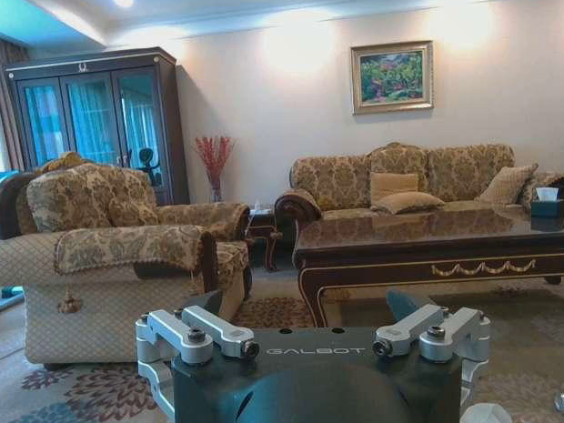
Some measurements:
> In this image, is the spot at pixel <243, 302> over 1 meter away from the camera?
Yes.
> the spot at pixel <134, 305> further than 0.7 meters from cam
Yes.
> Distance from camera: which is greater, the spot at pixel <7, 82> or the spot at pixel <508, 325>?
The spot at pixel <7, 82>.
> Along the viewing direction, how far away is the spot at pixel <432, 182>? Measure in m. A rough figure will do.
3.3 meters.
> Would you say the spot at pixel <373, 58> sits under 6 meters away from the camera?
Yes.
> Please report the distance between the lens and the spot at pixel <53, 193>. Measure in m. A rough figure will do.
1.6 meters.
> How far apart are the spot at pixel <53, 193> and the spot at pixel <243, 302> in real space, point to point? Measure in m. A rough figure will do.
1.3 meters.
